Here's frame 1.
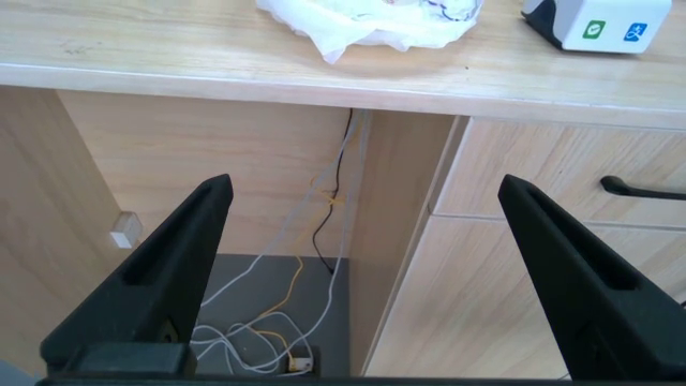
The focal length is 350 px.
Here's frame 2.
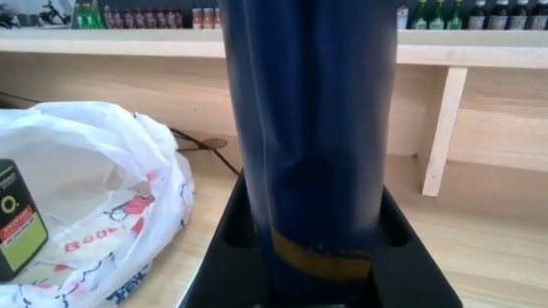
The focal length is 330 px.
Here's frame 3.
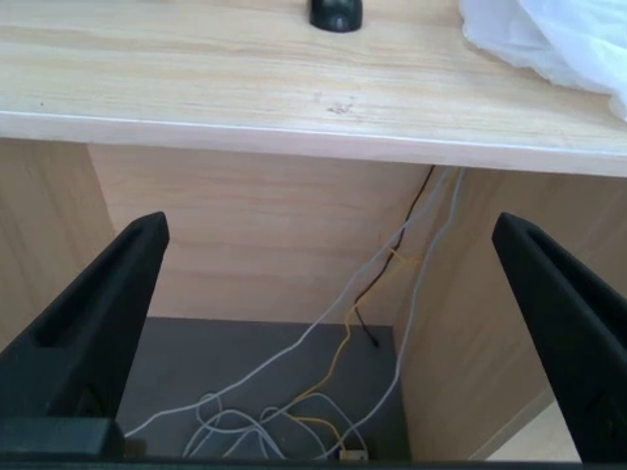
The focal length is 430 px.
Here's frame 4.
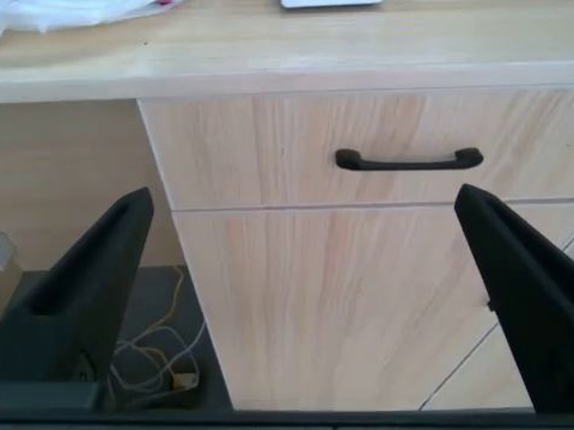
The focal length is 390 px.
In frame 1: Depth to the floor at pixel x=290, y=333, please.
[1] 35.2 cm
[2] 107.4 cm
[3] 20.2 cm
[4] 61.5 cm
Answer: [2] 107.4 cm
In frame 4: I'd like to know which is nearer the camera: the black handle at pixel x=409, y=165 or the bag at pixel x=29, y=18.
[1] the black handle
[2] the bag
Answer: [2] the bag
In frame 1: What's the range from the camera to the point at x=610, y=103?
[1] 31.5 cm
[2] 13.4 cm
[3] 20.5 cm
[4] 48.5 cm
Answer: [1] 31.5 cm
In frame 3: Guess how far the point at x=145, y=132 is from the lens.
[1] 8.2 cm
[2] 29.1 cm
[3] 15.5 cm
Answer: [2] 29.1 cm
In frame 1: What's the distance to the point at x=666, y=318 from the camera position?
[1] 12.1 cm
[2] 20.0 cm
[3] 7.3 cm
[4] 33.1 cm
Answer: [3] 7.3 cm
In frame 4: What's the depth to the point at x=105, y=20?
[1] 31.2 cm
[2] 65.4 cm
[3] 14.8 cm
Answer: [1] 31.2 cm
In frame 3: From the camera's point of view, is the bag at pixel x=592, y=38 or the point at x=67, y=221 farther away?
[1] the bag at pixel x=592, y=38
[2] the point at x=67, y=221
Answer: [2] the point at x=67, y=221
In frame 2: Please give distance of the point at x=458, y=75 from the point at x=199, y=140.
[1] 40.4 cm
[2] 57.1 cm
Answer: [1] 40.4 cm
